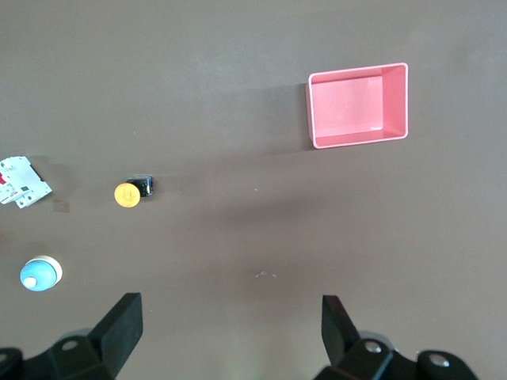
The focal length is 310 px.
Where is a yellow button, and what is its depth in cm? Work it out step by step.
Position in the image: (127, 194)
Edges: (114, 195), (139, 195)
Size in the image = 139 - 114 = 25 px
Real size: about 3.9 cm
Depth = focal length * real size / size in the image = 310 * 3.9 / 25 = 48.4 cm
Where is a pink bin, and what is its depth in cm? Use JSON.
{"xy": [358, 106], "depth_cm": 52.0}
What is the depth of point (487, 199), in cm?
56.6
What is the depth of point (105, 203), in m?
0.553
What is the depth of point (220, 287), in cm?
59.9
